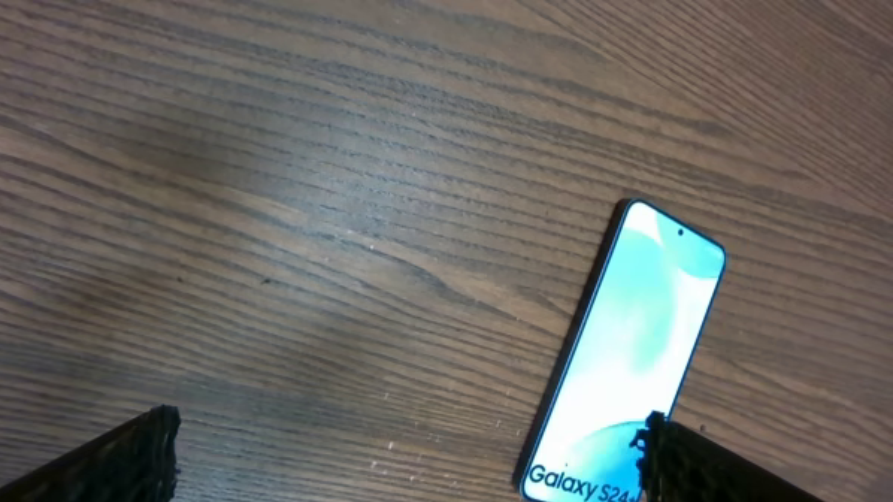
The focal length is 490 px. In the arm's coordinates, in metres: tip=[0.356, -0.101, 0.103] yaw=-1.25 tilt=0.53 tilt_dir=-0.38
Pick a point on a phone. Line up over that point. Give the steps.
Phone: pixel (659, 266)
Spot straight below the gripper: (318, 336)
Error right in the image ≈ 0.169 m
Error up in the image ≈ 0.028 m
Image right, in the arm's axes = (cos(yaw), sin(yaw)) = (cos(-1.25), sin(-1.25)) = (0.315, -0.949)
Image up, in the arm's axes = (-sin(yaw), cos(yaw)) = (0.949, 0.315)
Move = error right * image right + error up * image up = 0.169 * (0.315, -0.949) + 0.028 * (0.949, 0.315) = (0.080, -0.152) m
New position = tip + move = (0.356, -0.101) + (0.080, -0.152) = (0.436, -0.253) m
Distance to move = sqrt(0.080^2 + (-0.152)^2) = 0.172 m
Already lined up (within 0.02 m)? 0.172 >= 0.02, so no
